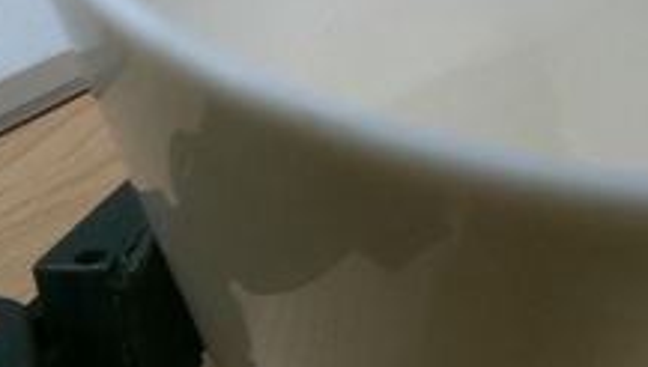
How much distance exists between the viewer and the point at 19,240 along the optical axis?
0.15m

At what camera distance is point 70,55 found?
0.17 metres

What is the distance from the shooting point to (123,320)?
7.4 centimetres

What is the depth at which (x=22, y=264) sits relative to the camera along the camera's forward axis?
146 mm

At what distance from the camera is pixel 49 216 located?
155mm

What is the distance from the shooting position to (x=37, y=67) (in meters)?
0.17

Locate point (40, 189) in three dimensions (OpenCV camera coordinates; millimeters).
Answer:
(-64, 2, 160)

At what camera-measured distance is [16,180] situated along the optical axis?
6.39 inches

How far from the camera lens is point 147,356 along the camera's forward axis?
78 mm

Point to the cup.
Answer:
(565, 231)
